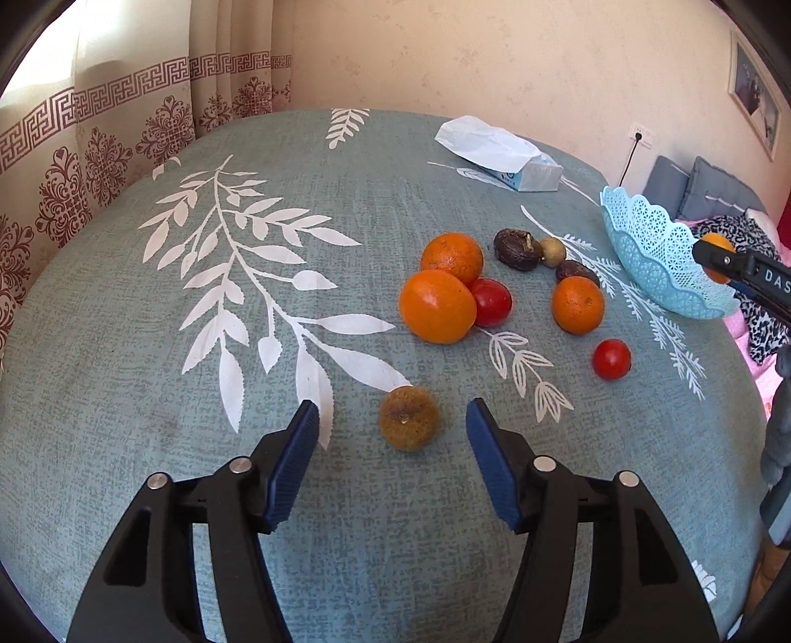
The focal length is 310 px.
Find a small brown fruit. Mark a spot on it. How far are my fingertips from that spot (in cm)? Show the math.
Where the fingertips would meet: pixel (391, 406), depth: about 13.1 cm
Small brown fruit: pixel (408, 418), depth: about 11.6 cm
Forward = object depth - fingertip depth = 11.6 - 13.1 = -1.5 cm
Right of the fingertips: about 0.7 cm
Down from the fingertips: about 0.1 cm
Distance = sqrt(forward^2 + right^2 + down^2) = sqrt((-1.5)^2 + 0.7^2 + 0.1^2) = 1.7 cm
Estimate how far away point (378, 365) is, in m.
0.154
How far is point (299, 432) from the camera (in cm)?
9.0
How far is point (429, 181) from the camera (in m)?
0.298
